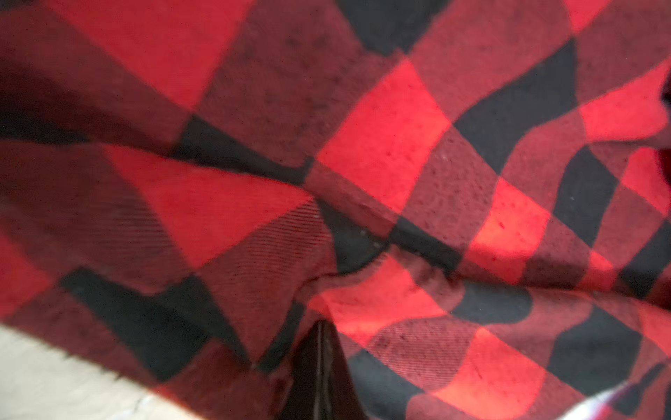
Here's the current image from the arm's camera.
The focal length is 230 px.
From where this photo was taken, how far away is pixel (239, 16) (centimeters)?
6.4 centimeters
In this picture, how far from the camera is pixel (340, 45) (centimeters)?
7.0 centimeters
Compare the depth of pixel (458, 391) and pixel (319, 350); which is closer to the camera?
pixel (319, 350)
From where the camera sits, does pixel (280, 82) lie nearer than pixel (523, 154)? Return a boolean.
true
